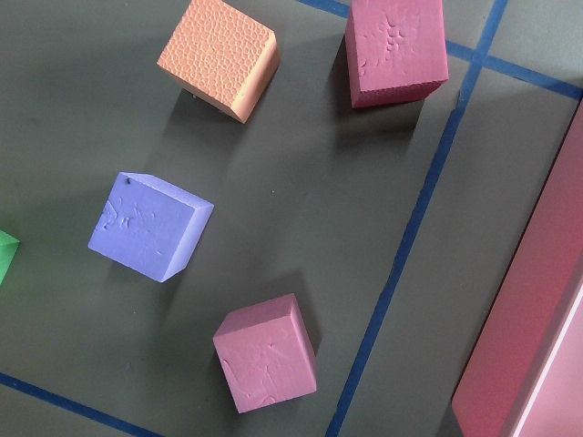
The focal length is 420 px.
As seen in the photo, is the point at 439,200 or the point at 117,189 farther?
the point at 439,200

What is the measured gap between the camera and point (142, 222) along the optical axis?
11.77 inches

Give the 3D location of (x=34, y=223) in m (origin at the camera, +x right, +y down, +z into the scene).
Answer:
(-0.223, 0.006, 0.363)

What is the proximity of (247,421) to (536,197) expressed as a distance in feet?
1.01

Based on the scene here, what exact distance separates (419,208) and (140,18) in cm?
28.0

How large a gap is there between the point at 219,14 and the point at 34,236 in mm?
246

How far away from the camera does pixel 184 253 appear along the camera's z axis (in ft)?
1.08

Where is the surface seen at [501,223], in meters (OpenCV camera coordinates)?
(0.171, 0.005, 0.346)

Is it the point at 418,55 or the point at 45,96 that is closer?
the point at 418,55

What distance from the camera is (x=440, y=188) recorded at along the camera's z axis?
13.63 inches

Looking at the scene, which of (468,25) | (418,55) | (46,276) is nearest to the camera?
(418,55)

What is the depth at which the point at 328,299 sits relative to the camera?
14.00 inches

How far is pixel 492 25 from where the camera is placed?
33.7cm

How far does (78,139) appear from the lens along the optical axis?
35.7 centimetres

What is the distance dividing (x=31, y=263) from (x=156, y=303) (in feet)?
0.38

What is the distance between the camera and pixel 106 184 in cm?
35.8

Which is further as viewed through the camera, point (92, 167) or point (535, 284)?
point (92, 167)

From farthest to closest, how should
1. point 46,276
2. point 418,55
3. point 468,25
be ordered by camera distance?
point 46,276, point 468,25, point 418,55

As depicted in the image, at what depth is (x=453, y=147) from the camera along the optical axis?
13.54 inches

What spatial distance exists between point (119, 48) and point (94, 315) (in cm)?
22.8

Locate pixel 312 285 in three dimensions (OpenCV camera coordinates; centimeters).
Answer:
(1.7, 5.8, 35.6)

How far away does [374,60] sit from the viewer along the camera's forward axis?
287 mm

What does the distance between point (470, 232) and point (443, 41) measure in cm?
15.3
